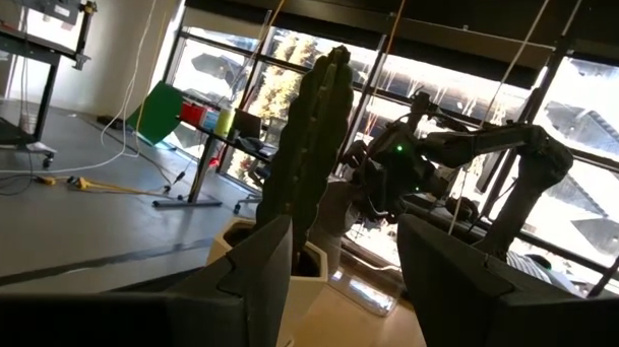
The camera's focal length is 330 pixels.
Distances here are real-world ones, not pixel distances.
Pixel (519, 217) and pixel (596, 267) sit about 9.6 feet from each other.
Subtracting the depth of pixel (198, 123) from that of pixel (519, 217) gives -6.6 feet.
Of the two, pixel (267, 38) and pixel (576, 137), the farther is pixel (267, 38).
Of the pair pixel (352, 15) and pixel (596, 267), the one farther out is pixel (352, 15).
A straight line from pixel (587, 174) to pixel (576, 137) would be 1.1 feet long.
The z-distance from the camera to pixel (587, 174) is 9.1 feet.
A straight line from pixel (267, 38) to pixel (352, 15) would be 3.6 feet long.
